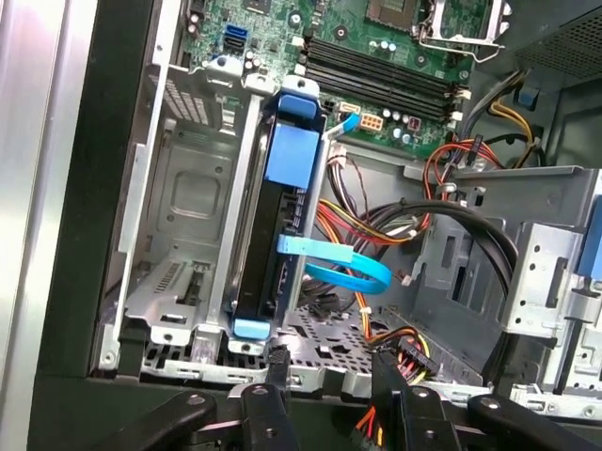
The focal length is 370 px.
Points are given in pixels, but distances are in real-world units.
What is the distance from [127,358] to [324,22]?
0.29 metres

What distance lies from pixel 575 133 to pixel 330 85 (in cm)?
23.8

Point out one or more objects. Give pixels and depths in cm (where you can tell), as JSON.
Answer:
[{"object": "disk", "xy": [269, 211], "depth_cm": 17.8}, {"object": "grey metal drive cage", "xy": [188, 188], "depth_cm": 31.5}, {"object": "thin blue cable", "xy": [348, 272]}]

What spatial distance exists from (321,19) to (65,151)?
23.5 cm

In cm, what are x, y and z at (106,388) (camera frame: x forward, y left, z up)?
(15.2, 8.0, -6.5)

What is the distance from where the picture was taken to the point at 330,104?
0.31 m

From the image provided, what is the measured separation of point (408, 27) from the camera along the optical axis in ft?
1.05

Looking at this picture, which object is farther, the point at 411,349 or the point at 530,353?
the point at 530,353

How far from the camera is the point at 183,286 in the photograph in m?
0.23

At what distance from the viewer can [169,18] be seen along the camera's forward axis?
147mm

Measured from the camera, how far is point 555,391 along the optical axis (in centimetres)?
21.4

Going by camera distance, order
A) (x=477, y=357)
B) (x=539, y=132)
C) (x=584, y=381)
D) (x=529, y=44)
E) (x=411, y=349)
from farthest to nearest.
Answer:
(x=539, y=132) → (x=529, y=44) → (x=477, y=357) → (x=584, y=381) → (x=411, y=349)

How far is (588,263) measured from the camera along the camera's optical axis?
19.9 centimetres

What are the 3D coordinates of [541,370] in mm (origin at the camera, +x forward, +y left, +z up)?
(215, -140, -82)

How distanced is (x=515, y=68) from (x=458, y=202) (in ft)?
0.46

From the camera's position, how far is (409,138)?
0.33m

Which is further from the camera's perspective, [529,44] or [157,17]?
[529,44]

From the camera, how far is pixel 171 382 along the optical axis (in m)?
0.16
